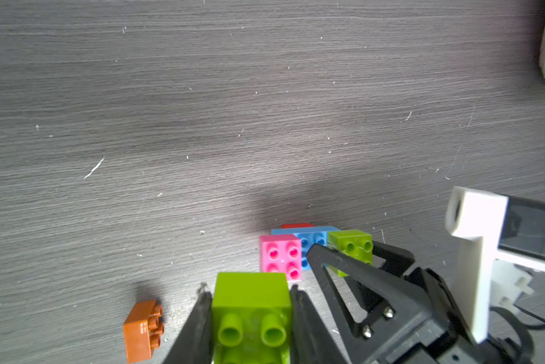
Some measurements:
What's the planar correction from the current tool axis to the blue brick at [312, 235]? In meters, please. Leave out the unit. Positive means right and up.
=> (+0.058, -0.044)
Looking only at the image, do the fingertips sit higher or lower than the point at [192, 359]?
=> Higher.
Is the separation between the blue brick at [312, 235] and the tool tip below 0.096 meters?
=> No.
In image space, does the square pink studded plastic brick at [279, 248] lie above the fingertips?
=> Yes.
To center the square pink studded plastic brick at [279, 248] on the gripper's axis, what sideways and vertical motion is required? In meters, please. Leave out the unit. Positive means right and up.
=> (+0.024, -0.034)
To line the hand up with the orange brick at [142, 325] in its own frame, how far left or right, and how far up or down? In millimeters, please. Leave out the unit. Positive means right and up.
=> (-88, -95)
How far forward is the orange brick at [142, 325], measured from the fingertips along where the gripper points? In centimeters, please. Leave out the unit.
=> 5.1
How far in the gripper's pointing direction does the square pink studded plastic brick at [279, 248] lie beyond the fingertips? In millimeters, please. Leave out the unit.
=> 69
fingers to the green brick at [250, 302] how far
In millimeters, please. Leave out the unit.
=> 19
